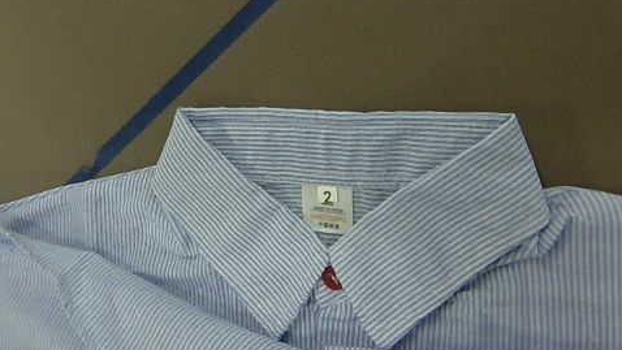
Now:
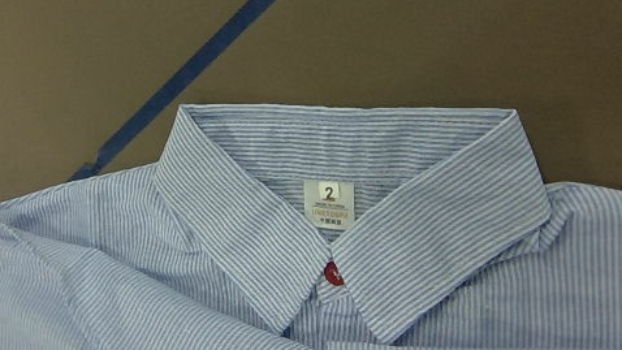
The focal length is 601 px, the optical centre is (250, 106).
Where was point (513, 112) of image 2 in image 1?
[512, 116]
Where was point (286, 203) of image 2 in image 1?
[284, 207]
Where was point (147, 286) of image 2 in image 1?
[144, 290]
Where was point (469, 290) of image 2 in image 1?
[467, 295]
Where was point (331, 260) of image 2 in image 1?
[329, 265]
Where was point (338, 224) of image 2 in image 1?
[337, 228]
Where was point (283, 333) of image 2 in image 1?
[280, 338]
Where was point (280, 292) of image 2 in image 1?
[278, 296]
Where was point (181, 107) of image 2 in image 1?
[179, 110]
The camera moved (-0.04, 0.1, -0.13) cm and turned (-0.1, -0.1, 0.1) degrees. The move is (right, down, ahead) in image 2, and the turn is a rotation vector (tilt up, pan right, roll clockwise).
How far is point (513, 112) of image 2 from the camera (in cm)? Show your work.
Same point in image 1: (512, 116)
Lens distortion: small
Corrected for the turn = (512, 116) rotated by (0.1, 0.1, -0.1) degrees = (513, 114)
Parallax in y = 114 - 112 = 2 px, too small to triangulate
Estimated depth: about 25.7 cm
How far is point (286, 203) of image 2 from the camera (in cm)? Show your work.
Same point in image 1: (284, 207)
Lens distortion: small
Corrected for the turn = (284, 207) rotated by (0.1, 0.1, -0.1) degrees = (285, 206)
Parallax in y = 206 - 203 = 3 px, too small to triangulate
Estimated depth: about 30.1 cm
